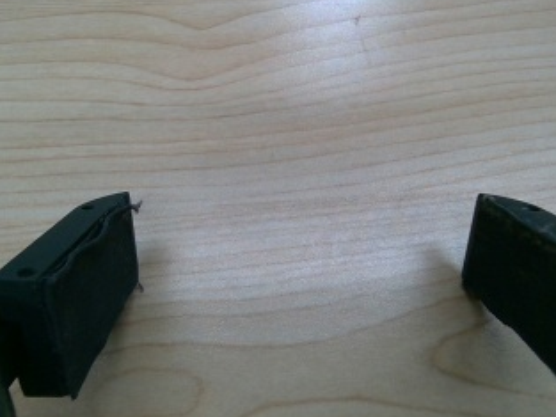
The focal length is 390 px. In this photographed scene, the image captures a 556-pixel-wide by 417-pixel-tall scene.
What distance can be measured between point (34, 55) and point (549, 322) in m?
0.169

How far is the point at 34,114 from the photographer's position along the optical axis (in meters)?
0.123

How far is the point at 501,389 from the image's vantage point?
0.301 feet

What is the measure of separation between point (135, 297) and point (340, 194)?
0.206 ft

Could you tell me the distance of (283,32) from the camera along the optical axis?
14.2 centimetres

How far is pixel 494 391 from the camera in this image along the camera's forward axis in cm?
9.1

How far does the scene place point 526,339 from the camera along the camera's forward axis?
0.075 metres

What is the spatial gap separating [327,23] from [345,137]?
0.052 meters

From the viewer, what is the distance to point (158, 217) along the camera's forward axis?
10.8cm

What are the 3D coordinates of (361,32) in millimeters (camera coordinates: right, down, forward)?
(31, -65, 143)

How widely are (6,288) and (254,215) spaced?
2.53 inches

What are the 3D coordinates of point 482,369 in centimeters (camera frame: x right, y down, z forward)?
(4.8, 3.8, 9.3)

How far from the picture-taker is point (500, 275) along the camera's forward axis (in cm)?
8.1

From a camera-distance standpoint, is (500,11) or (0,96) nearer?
(0,96)

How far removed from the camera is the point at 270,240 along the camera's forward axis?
0.348 ft

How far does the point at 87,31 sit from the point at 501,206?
147mm

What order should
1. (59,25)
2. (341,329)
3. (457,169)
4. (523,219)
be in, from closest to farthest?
(523,219)
(341,329)
(457,169)
(59,25)

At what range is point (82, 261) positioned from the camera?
2.60 inches

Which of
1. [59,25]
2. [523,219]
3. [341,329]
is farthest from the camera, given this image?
[59,25]

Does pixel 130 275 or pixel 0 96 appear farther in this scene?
pixel 0 96

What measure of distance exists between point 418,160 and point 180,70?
3.35 inches

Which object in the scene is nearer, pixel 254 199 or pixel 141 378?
pixel 141 378

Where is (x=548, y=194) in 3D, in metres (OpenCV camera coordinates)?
(0.078, -0.004, 0.115)
